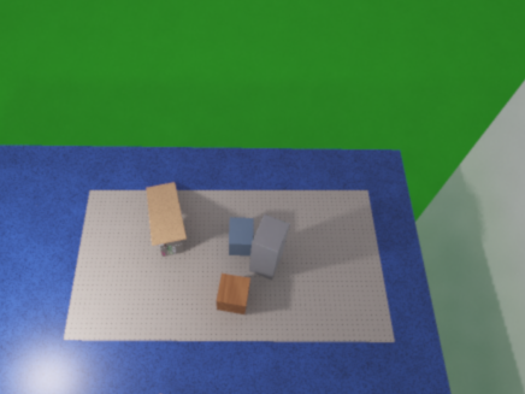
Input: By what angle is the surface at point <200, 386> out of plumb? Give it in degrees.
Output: about 90°
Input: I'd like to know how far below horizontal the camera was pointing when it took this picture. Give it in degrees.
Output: about 60°
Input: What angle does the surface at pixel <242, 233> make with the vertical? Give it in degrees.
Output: about 90°
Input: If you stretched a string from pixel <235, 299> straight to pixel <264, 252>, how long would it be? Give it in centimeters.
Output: about 10.8 cm
